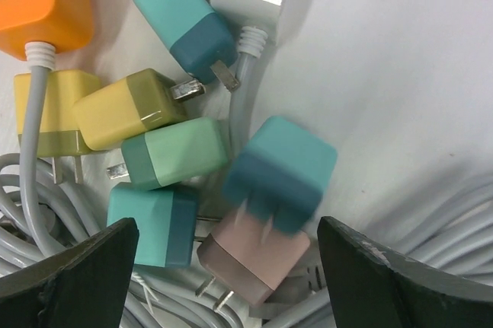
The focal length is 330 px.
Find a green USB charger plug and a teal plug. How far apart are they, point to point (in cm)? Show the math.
Green USB charger plug: pixel (177, 152), depth ≈ 15.3 cm
Teal plug: pixel (162, 209), depth ≈ 16.9 cm
Gap in the image plane ≈ 3.0 cm
Depth gap = 16.9 - 15.3 = 1.6 cm
Distance = √(gap in the image plane² + depth gap²) = √(3.0² + 1.6²) = 3.4 cm
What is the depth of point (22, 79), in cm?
16.7
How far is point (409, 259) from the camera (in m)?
0.10
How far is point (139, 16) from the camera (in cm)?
18.4
